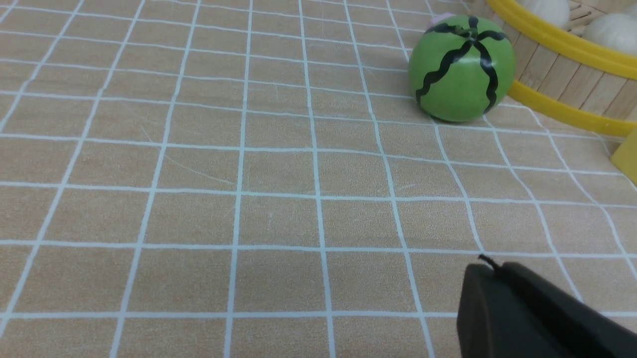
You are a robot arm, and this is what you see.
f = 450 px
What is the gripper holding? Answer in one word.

Nothing

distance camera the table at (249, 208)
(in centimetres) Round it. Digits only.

26

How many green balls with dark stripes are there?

There is one green ball with dark stripes.

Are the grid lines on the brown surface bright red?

No, the grid lines are a pale whitish blue, not bright red.

